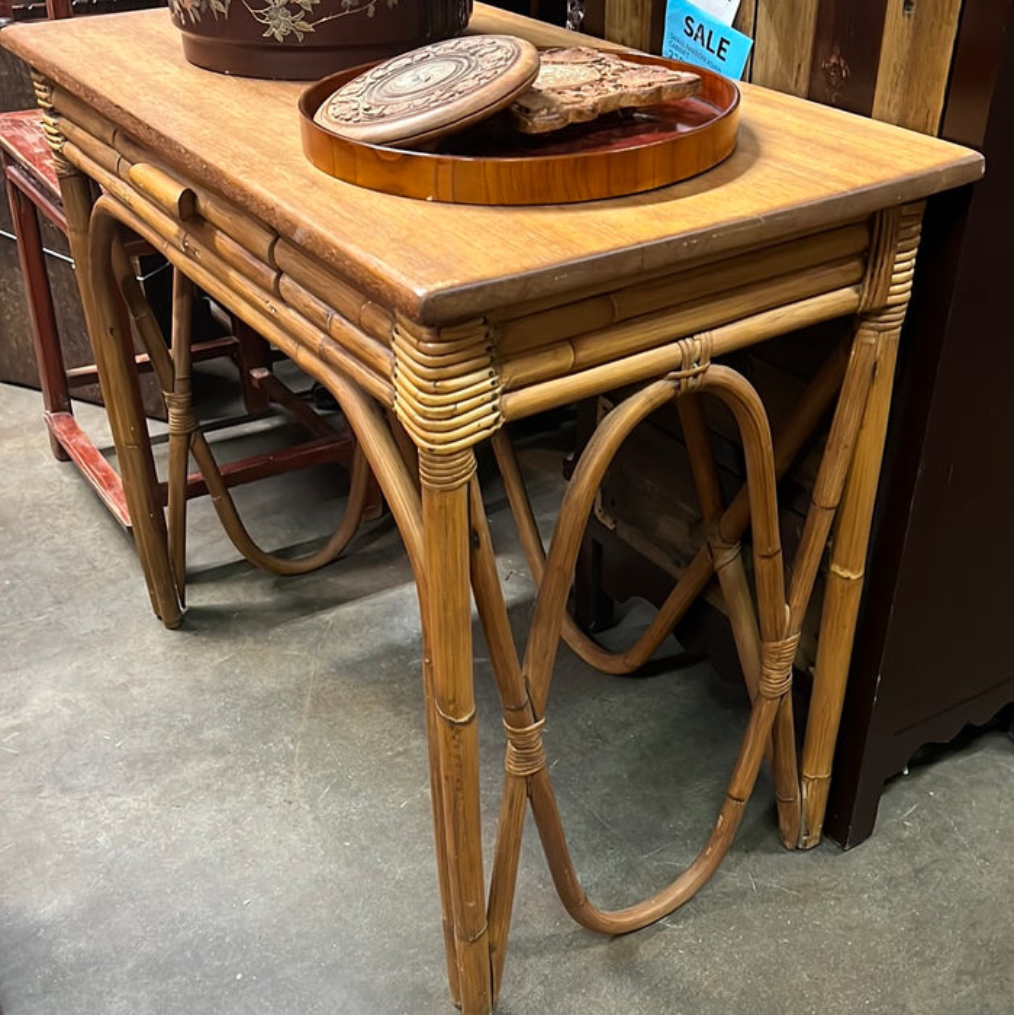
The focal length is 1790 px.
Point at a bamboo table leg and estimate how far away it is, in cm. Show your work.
Pixel: (856, 509)
Edges: (804, 844), (904, 209)
Apparent size = √((904 - 804)² + (844 - 209)²) = 643 px
Physical size ≈ 63.1 cm
Depth = focal length × physical size / apparent size = 1790 × 63.1 / 643 = 175.7 cm
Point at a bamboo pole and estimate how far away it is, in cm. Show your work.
Pixel: (672, 353)
Edges: (501, 411), (860, 295)
Apparent size = √((860 - 501)² + (411 - 295)²) = 377 px
Physical size ≈ 31.9 cm
Depth = focal length × physical size / apparent size = 1790 × 31.9 / 377 = 151.5 cm
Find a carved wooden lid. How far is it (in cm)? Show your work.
Pixel: (433, 90)
Edges: (319, 125), (537, 55)
Apparent size = √((537 - 319)² + (125 - 55)²) = 229 px
Physical size ≈ 19.6 cm
Depth = focal length × physical size / apparent size = 1790 × 19.6 / 229 = 153.2 cm
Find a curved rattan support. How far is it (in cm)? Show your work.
Pixel: (547, 641)
Edges: (495, 980), (704, 371)
Apparent size = √((704 - 495)² + (980 - 371)²) = 644 px
Physical size ≈ 60.3 cm
Depth = focal length × physical size / apparent size = 1790 × 60.3 / 644 = 167.6 cm
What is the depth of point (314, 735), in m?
2.22
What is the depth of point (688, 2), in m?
1.82
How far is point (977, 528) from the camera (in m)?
1.84
